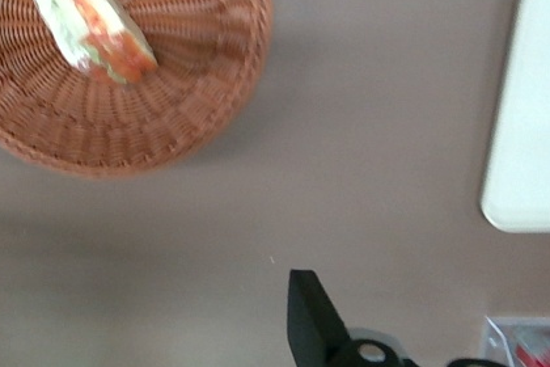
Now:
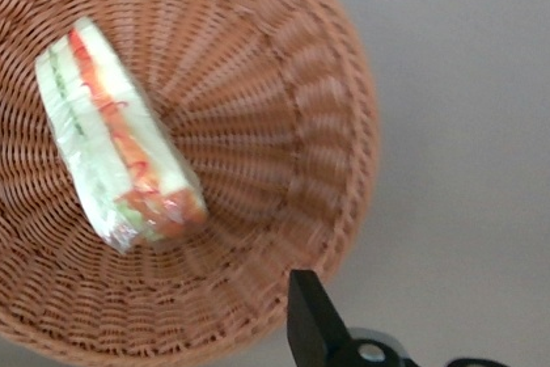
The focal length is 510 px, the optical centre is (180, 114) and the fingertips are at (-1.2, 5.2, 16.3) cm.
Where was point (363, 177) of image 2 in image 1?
[262, 25]
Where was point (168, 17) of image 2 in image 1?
out of view
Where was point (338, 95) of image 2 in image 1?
out of view
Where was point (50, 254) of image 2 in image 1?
[50, 106]
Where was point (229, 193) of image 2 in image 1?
[174, 49]
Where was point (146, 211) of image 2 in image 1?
[102, 51]
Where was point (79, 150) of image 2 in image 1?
[55, 15]
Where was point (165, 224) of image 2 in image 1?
[120, 63]
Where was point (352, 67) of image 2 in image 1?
out of view
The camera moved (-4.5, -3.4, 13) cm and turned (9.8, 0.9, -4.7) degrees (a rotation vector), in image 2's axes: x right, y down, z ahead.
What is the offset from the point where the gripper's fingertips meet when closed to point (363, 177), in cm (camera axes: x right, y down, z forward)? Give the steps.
Same point in image 1: (262, 25)
Lens distortion: small
With the camera's turn undone = (262, 25) rotated by (-9.8, -0.9, 4.7) degrees = (256, 120)
Shift in x = 256 − 363 = -107 px
Pixels from centre = 256 − 180 = 76 px
Depth = (focal length × move right − pixels from centre × move ahead) / shift = (510 × (-4.5) − 76 × 13) / (-107) = (-2295 − 988) / (-107) = -3283 / (-107) = 30.7 cm
Right of the camera = (x − centre x) × depth / focal length = (363 − 180) × 30.7 / 510 = 11.0 cm
Down from the camera = (y − centre y) × depth / focal length = (177 − 114) × 30.7 / 510 = 3.8 cm
From the fingertips = (right, down, depth) − fingertips = (11.0, 3.8, 30.7) − (-1.2, 5.2, 16.3) = (12.2, -1.4, 14.4) cm
Between the fingers? no
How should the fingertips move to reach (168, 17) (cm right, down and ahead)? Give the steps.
Same point in image 1: out of view, so can't triangulate
Depth ≈ 33.4 cm
Right of the camera = (x − centre x) × depth / focal length = (168 − 180) × 33.4 / 510 = -0.8 cm
Down from the camera = (y − centre y) × depth / focal length = (17 − 114) × 33.4 / 510 = -6.4 cm
From the fingertips = (right, down, depth) − fingertips = (-0.8, -6.4, 33.4) − (-1.2, 5.2, 16.3) = (0.4, -11.6, 17.1) cm
Between the fingers? no
